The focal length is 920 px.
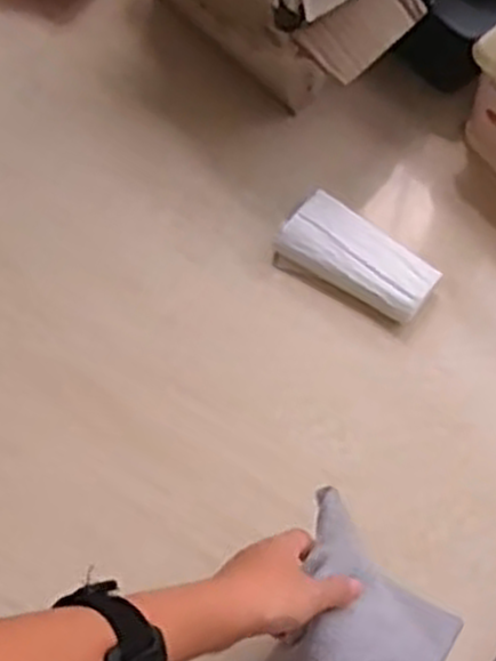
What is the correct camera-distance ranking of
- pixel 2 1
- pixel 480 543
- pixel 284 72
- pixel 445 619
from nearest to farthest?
pixel 445 619
pixel 480 543
pixel 284 72
pixel 2 1

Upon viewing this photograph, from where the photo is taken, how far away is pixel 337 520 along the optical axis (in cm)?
60.4

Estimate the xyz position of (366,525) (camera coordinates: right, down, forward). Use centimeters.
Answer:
(9.2, 15.2, 70.3)

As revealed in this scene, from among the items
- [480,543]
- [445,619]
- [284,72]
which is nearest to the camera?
[445,619]

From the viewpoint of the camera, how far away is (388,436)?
727 mm

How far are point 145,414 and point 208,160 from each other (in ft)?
0.780

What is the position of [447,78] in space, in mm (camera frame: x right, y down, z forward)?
(180, -228, 832)

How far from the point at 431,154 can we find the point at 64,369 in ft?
1.212

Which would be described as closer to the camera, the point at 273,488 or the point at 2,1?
the point at 273,488

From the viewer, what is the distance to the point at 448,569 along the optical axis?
26.97 inches

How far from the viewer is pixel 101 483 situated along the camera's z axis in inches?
28.34

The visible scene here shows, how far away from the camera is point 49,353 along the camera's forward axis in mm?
757

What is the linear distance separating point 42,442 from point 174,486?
0.110m

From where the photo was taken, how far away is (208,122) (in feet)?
2.751

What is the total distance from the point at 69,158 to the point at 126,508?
0.315 meters

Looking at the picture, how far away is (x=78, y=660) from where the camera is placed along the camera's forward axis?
0.393 meters

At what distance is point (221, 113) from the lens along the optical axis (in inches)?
33.16

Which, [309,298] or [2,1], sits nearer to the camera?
[309,298]

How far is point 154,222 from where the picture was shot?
80.0 centimetres

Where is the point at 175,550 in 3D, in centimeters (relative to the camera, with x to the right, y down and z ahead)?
(-5.5, 16.8, 69.6)

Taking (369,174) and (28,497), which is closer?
(28,497)

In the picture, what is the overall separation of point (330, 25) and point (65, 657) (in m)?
0.503

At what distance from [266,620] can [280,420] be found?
0.812 feet
